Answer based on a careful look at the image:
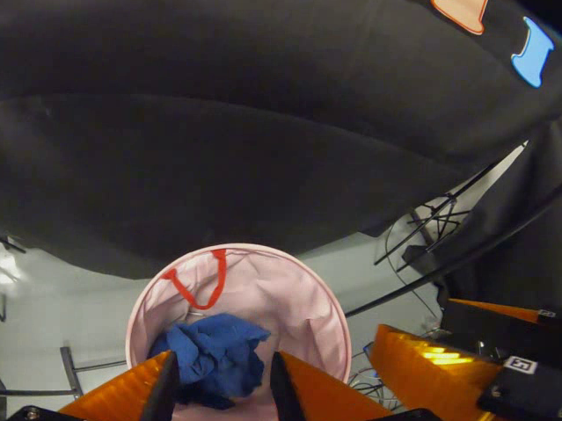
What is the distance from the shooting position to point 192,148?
456mm

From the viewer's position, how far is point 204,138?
0.446m

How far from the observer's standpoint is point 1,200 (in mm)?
386

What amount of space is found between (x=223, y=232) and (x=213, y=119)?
1.211ft

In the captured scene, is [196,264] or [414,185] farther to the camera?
[414,185]

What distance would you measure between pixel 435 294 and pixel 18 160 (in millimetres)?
1671

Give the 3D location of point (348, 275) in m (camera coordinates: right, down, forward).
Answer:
(0.294, 0.302, 1.140)

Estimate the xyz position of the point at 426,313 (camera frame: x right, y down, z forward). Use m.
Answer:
(0.734, 0.521, 1.150)

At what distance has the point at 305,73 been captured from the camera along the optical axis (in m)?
0.383

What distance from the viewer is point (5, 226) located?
1.485 feet

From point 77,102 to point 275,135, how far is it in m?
0.332

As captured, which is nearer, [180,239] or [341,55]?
[341,55]

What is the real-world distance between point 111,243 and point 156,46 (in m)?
0.562

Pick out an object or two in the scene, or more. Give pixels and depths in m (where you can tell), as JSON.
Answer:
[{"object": "pale floor", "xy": [54, 321], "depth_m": 0.637}, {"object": "crumpled blue garment", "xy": [215, 355]}, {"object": "round pink laundry hamper", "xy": [317, 311], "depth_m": 0.514}]

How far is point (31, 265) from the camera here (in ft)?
2.316

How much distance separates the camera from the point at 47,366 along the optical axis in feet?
1.745

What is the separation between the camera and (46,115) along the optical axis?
0.305 metres
